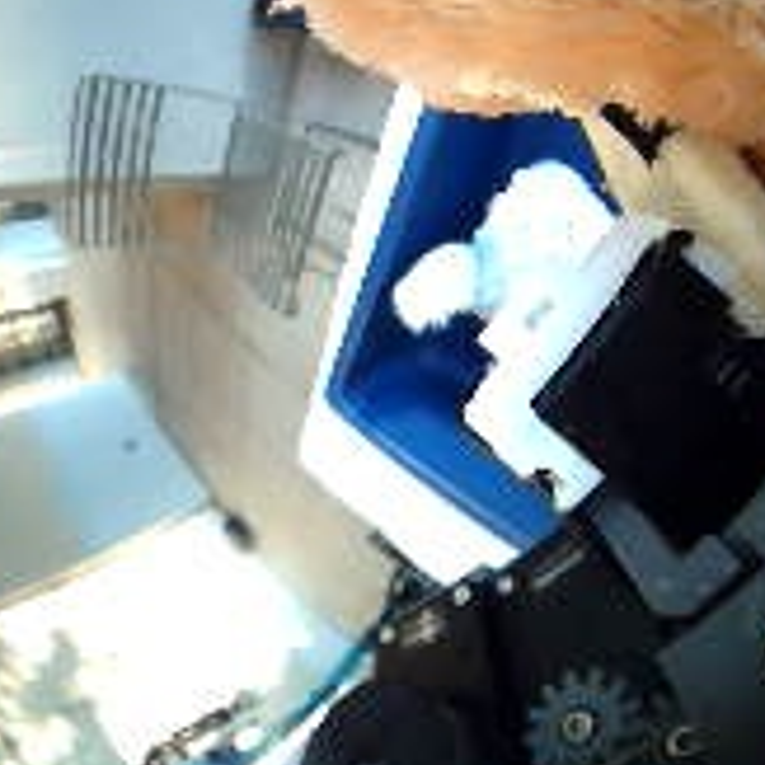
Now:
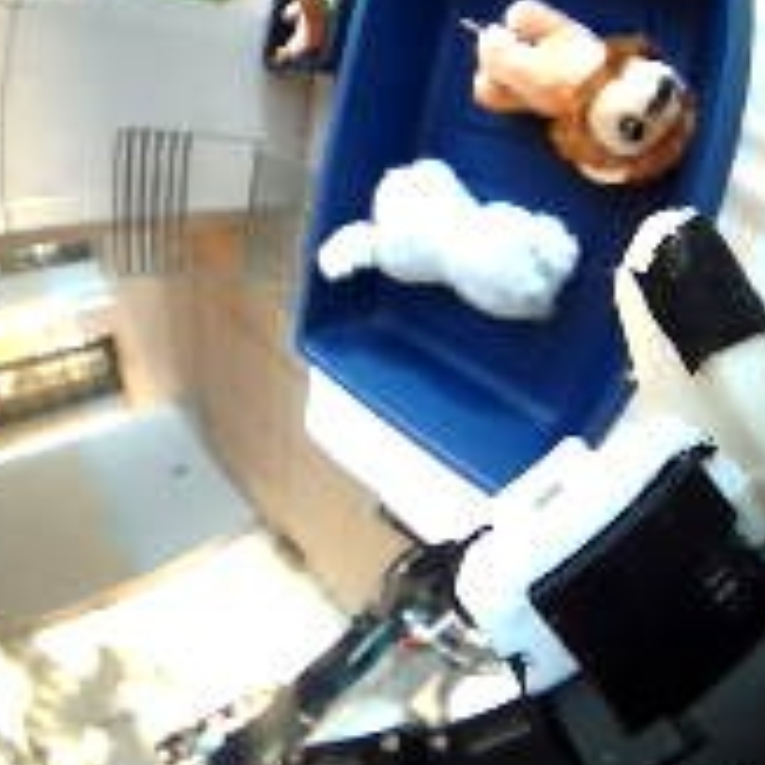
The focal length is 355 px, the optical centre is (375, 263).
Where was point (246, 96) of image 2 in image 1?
[229, 49]
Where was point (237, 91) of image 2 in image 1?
[219, 43]
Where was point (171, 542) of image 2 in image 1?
[122, 520]
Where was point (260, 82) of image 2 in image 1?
[246, 35]
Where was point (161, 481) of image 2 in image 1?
[113, 455]
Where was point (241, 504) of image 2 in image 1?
[193, 483]
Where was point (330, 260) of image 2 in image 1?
[421, 300]
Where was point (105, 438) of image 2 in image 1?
[57, 408]
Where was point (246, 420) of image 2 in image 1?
[202, 397]
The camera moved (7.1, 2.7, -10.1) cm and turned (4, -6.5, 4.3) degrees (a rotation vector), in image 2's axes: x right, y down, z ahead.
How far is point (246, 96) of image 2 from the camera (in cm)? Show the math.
Match in image 1: (229, 49)
Lens distortion: too large to triangulate
Depth: about 127.5 cm
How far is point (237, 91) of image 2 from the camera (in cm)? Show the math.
Match in image 1: (219, 43)
Lens distortion: too large to triangulate
Depth: about 124.0 cm
